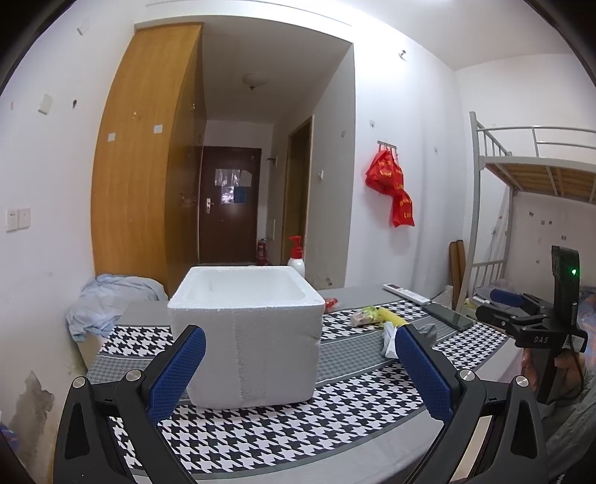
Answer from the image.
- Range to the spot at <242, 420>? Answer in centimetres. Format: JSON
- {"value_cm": 24.3}
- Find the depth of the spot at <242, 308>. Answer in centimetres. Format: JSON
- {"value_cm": 23.1}
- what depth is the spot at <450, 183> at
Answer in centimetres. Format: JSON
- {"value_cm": 194.6}
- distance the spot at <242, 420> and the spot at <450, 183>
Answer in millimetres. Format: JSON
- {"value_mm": 2579}
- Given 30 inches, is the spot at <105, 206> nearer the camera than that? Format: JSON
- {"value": false}
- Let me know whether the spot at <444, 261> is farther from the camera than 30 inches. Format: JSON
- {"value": true}
